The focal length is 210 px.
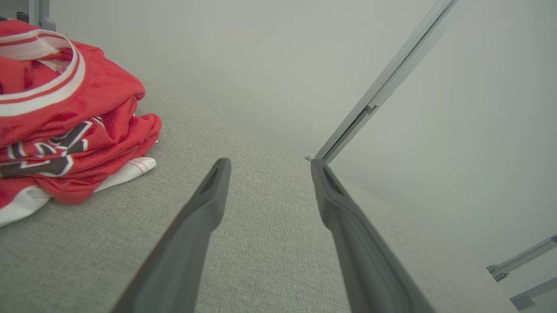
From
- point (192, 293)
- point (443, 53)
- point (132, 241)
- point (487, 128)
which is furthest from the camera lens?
point (487, 128)

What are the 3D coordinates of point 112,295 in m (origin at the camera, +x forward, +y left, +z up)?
(0.145, 0.117, -0.103)

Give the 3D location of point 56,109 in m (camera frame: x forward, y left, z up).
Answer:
(0.154, 0.168, 0.032)

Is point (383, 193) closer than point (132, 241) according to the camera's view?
No

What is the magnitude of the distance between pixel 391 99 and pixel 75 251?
2.452 feet

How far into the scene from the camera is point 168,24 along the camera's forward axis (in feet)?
1.967

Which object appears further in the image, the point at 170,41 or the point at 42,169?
the point at 170,41

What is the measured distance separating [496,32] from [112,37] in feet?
3.603

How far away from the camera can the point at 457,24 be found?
533 mm

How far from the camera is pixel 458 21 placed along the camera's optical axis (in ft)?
1.738

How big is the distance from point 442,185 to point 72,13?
53.75 inches

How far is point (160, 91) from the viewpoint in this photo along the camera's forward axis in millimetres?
396

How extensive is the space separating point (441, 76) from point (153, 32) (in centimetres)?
85.2

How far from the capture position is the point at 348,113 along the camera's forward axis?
0.684 meters

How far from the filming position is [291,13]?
0.561m

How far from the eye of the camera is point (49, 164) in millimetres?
147

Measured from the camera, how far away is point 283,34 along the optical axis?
1.931ft
